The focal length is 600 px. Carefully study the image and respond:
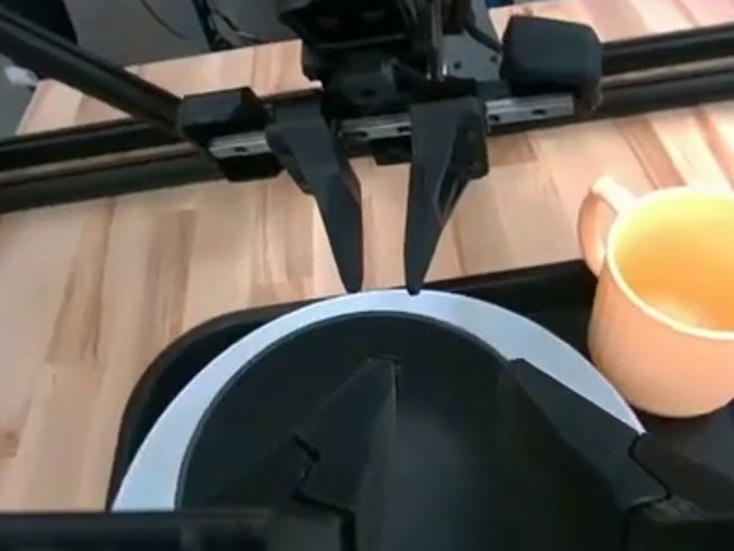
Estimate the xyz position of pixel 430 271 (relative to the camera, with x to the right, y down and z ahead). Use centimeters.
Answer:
(4.3, -0.2, 39.9)

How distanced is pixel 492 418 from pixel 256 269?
0.716 feet

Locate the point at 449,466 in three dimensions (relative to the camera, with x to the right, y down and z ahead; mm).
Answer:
(38, 87, 272)

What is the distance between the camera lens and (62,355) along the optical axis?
40.7 centimetres

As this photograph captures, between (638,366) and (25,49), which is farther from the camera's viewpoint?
(25,49)

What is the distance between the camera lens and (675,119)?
45.7 cm

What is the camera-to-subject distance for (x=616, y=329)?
0.933 feet

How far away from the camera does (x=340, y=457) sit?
0.069m

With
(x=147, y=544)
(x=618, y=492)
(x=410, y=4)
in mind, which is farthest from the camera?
(x=410, y=4)

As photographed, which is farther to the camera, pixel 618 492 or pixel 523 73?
pixel 523 73

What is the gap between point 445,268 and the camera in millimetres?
400

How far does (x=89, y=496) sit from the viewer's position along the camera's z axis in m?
0.339

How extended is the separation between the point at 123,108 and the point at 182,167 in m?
0.065

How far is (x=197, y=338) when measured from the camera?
37.7 centimetres

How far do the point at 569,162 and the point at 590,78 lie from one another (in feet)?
0.660

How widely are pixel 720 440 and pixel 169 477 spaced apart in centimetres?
28.3

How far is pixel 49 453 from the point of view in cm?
35.8
